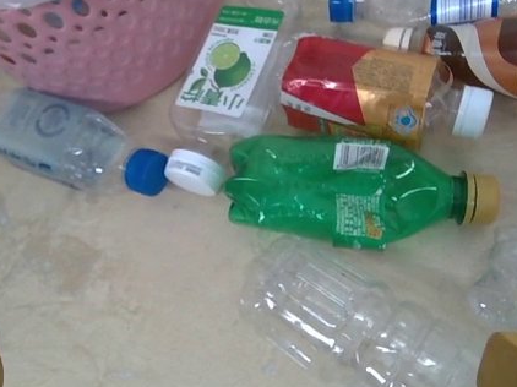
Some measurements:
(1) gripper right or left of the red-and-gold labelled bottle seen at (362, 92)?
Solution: left
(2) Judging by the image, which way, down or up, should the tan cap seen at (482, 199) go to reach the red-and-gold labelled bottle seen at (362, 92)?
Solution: up
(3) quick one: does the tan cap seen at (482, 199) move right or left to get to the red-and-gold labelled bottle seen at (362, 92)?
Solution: left
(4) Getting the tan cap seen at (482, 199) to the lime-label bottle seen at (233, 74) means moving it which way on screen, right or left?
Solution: left
